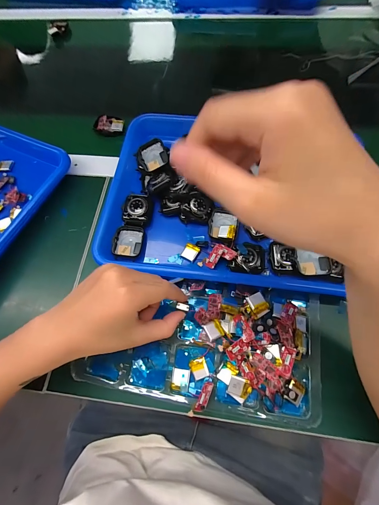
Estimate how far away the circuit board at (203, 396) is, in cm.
25.3
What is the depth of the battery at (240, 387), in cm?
25.9
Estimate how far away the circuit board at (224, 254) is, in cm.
29.8
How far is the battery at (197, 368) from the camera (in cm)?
27.0
